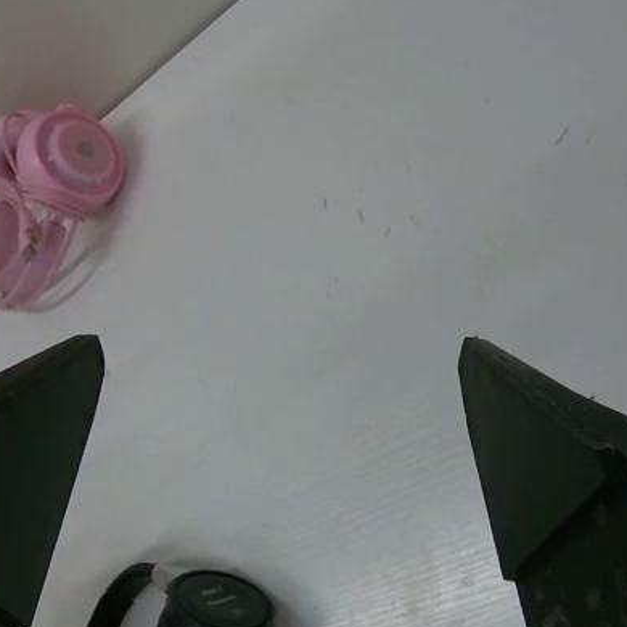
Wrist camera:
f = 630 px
The distance separating the black headphones from the fingertips is 300 millimeters.
